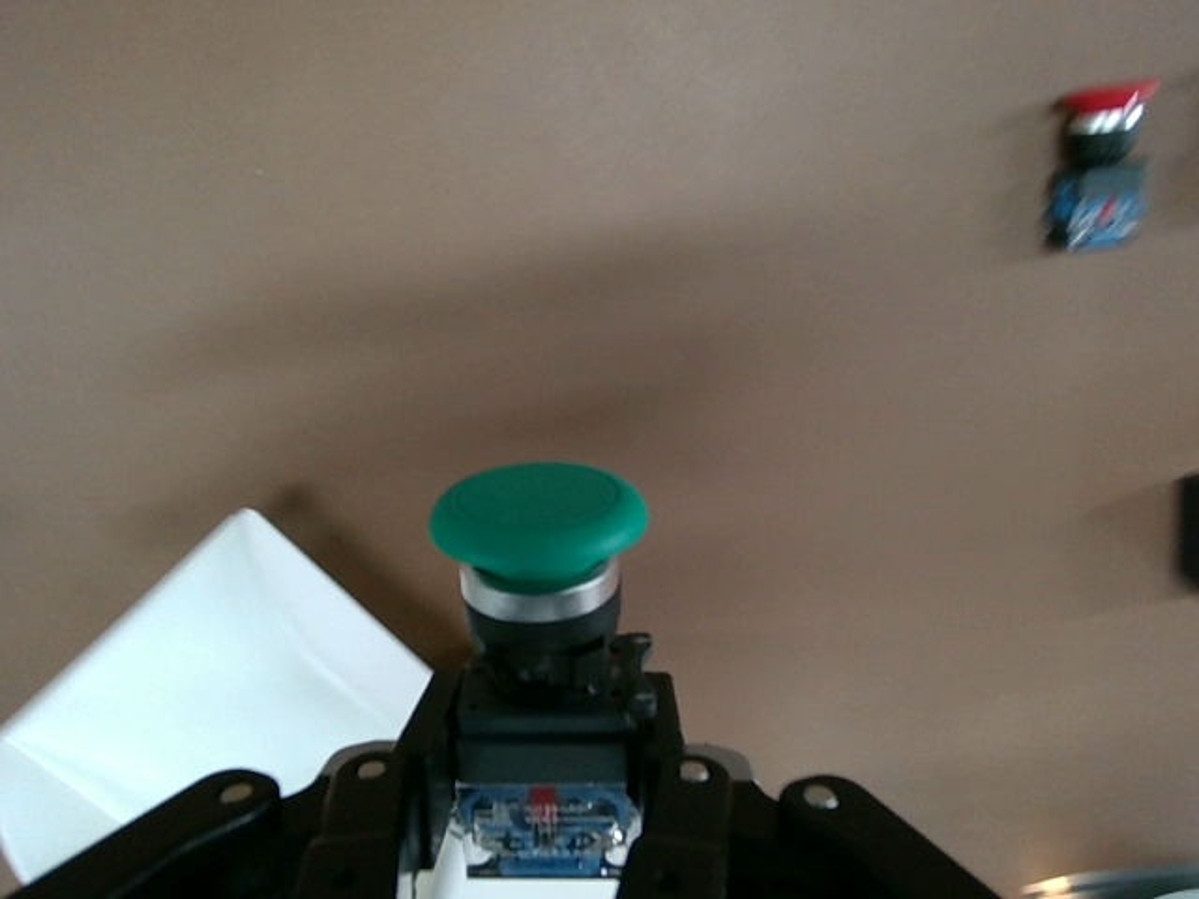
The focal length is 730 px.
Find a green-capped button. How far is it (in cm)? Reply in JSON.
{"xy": [534, 523], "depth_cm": 12.8}
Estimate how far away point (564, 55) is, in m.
0.380
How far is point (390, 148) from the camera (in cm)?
40.0
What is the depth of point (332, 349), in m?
0.443
